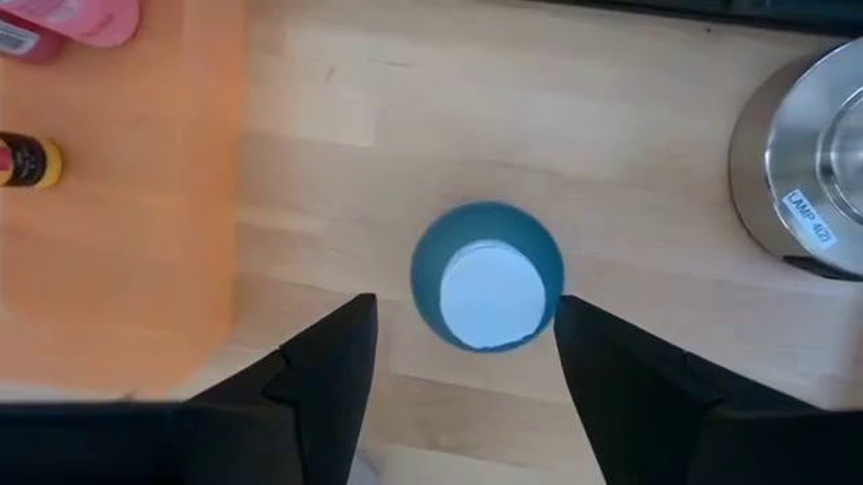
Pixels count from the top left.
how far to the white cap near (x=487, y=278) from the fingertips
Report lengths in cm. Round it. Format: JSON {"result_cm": 1}
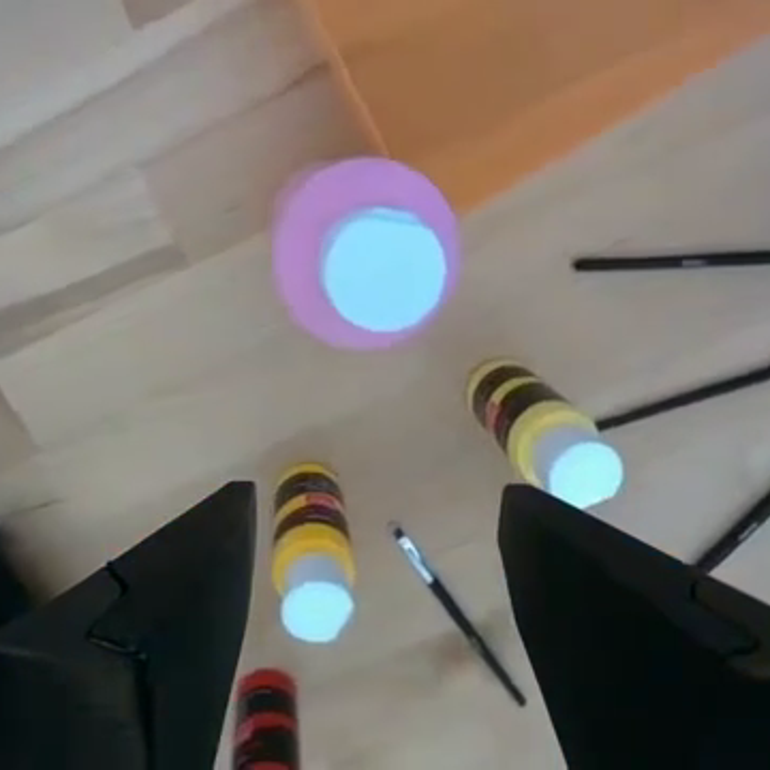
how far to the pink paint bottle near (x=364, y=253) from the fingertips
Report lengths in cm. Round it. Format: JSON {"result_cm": 7}
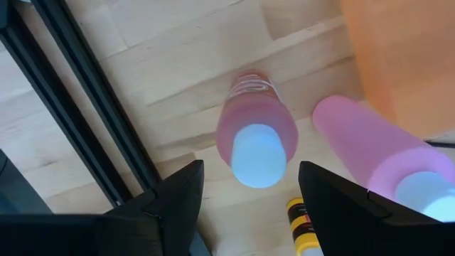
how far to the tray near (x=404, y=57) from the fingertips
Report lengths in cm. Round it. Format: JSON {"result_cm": 24}
